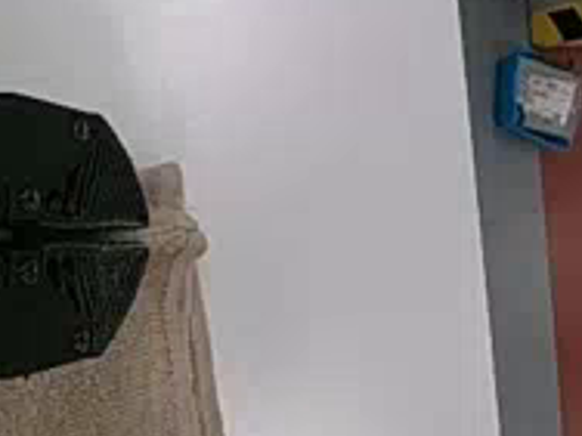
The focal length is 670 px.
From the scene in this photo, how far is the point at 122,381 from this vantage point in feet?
0.771

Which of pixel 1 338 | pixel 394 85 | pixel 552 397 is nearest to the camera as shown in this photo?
pixel 1 338

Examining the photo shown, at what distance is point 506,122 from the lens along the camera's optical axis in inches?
70.58

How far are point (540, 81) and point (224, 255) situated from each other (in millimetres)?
1705

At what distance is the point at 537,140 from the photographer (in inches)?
72.32

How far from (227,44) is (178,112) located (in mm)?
37

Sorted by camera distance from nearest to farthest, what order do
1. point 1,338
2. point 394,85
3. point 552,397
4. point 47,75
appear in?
point 1,338 < point 47,75 < point 394,85 < point 552,397

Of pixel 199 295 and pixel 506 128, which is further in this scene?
pixel 506 128

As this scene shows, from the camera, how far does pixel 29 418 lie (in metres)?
0.212

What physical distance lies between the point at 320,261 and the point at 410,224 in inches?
2.57

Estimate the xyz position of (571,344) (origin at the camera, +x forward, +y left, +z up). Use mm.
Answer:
(2115, -928, -420)

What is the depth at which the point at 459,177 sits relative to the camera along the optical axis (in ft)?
1.224

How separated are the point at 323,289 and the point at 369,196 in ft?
0.174

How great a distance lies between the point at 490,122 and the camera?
5.951 feet

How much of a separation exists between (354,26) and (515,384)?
1793 millimetres

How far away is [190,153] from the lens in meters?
0.263

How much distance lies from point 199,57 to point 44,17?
58mm

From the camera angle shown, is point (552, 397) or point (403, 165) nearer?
point (403, 165)

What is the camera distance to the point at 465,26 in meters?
1.725

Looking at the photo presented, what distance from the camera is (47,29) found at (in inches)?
9.01

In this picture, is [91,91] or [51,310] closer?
[51,310]

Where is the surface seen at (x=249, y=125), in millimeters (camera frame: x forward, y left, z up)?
(281, 16, 38)

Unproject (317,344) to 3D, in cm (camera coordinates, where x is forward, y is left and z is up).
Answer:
(30.3, -1.3, -5.8)
